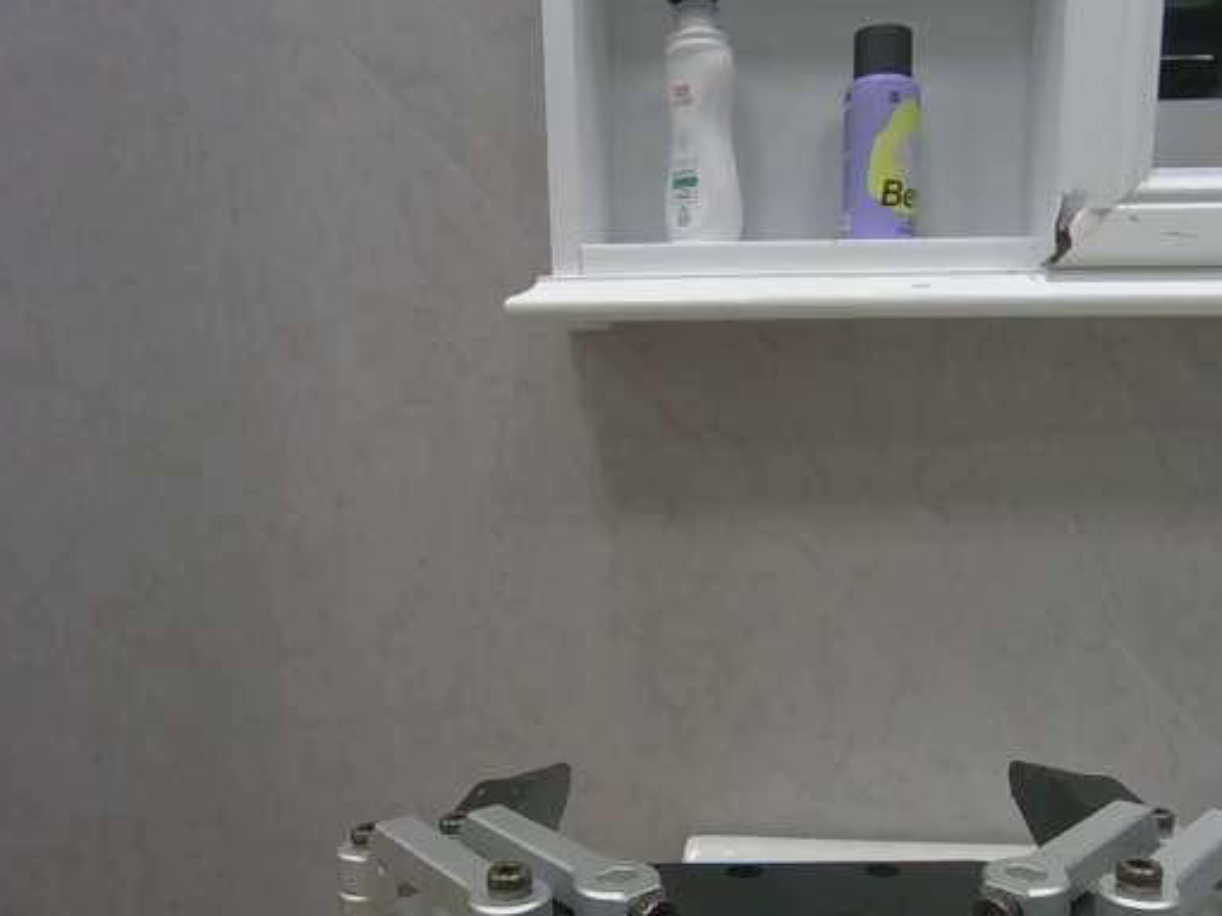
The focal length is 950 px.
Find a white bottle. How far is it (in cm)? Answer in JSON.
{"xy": [704, 206], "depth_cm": 54.8}
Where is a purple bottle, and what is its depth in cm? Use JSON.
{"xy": [886, 92], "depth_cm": 53.1}
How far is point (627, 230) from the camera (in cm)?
62.3
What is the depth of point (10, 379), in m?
0.691
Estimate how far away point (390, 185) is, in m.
0.640
